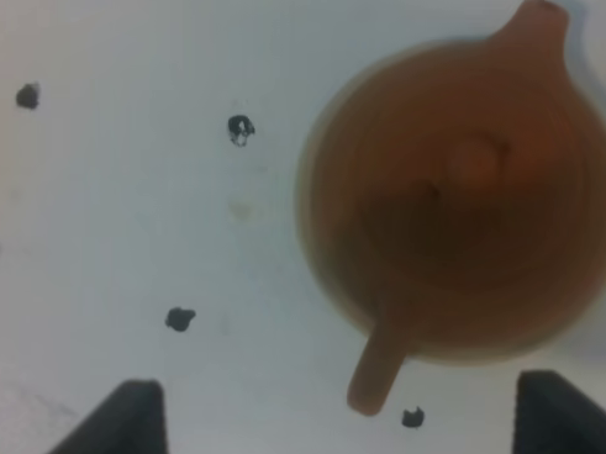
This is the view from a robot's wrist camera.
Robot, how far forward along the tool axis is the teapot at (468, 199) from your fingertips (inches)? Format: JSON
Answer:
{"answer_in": 3.0}
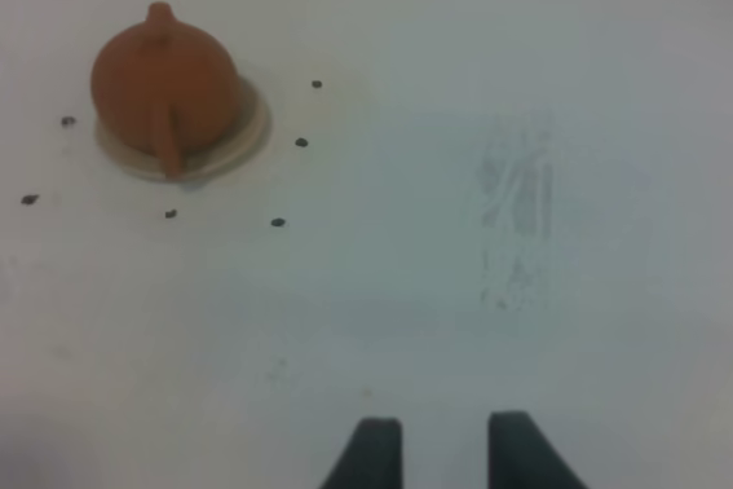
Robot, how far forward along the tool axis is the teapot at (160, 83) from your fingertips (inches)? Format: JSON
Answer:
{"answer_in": 14.2}
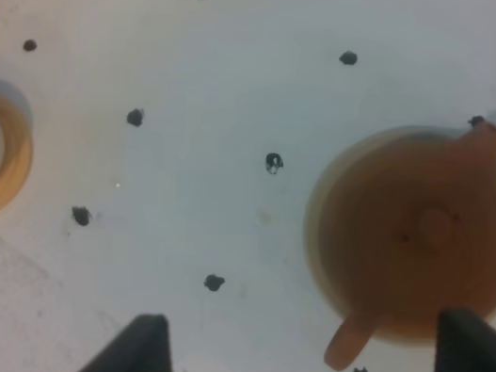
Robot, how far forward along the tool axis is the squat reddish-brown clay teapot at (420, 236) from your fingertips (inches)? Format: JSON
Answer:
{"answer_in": 4.0}
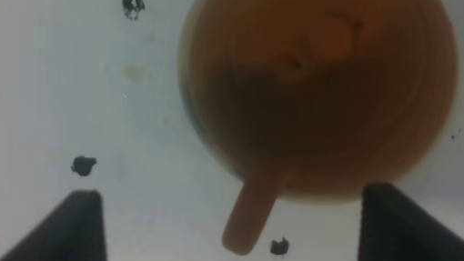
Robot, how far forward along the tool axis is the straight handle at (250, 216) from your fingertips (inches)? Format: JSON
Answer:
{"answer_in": 1.6}
